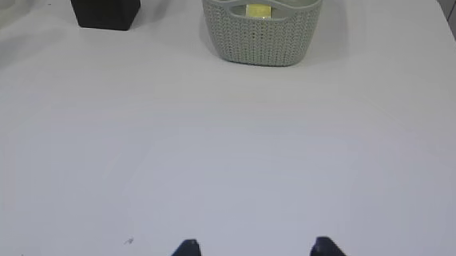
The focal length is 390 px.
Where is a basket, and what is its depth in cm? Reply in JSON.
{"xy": [275, 41], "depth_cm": 49.3}
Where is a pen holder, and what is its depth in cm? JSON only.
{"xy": [110, 10], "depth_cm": 55.1}
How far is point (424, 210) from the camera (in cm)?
39.3
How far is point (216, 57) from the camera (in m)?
0.541
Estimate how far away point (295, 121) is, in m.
0.467
